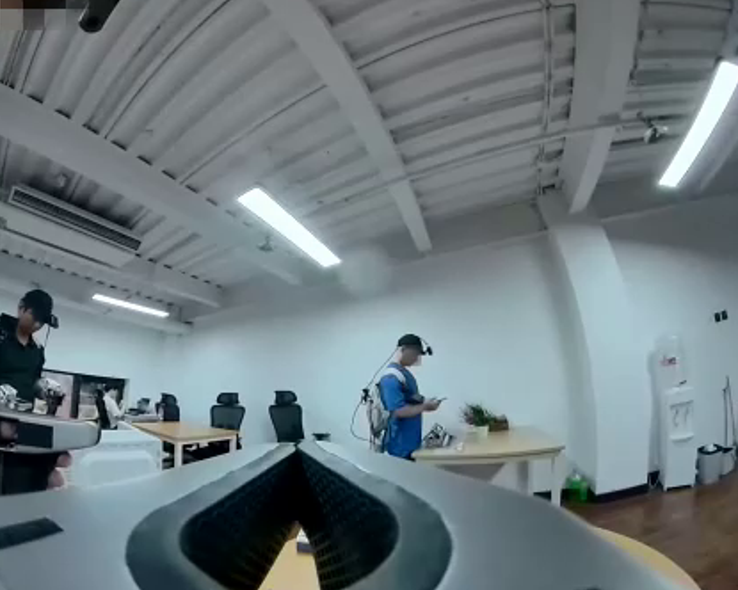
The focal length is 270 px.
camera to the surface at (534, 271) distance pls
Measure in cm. 273.8 centimeters.
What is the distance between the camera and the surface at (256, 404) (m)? 3.366 meters.
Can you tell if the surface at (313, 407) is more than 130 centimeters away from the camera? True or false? True.
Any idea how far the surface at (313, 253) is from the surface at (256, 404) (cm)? 244.1 centimeters.
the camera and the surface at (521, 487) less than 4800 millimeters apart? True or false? True.
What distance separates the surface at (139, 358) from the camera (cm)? 374.9 centimeters.
